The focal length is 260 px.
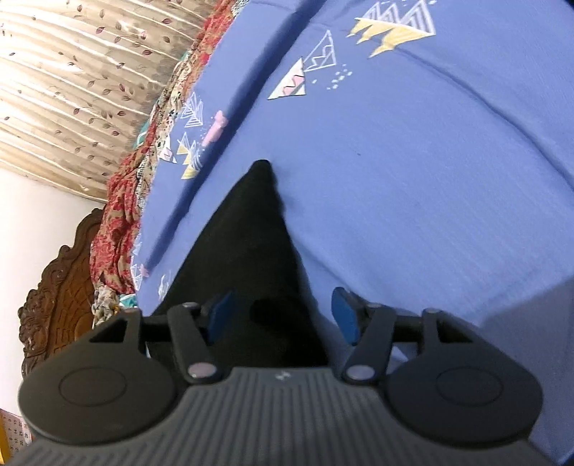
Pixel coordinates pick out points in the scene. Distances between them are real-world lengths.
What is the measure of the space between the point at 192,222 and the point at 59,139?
4.190 ft

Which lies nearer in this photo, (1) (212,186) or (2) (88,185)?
(1) (212,186)

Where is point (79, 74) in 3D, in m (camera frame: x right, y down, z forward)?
(-0.987, -0.767, 0.861)

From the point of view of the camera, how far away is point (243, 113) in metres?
0.472

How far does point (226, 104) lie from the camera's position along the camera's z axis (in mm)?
471

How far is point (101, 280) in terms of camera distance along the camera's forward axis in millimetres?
974

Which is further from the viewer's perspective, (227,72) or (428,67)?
(227,72)

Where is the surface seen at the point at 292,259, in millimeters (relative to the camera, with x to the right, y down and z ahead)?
(9, 23, 223)

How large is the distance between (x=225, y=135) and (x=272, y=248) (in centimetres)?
35.7

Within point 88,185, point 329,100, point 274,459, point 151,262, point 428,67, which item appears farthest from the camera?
point 88,185

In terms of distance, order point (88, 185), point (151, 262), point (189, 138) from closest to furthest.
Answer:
1. point (189, 138)
2. point (151, 262)
3. point (88, 185)

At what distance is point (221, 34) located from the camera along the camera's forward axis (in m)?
0.481

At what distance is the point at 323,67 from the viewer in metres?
0.286

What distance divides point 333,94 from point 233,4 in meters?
0.552

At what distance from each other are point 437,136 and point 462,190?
0.043 metres

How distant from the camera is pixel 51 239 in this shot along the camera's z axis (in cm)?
108.7

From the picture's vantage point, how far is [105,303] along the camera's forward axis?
829 millimetres

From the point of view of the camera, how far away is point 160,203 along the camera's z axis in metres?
0.690

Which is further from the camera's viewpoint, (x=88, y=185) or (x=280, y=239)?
(x=88, y=185)

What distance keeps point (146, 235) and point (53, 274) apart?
750 mm

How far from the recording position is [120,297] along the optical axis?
2.918 feet

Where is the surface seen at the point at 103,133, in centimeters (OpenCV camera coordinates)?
(-95.9, -52.8, 114.8)

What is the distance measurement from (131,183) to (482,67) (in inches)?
41.98
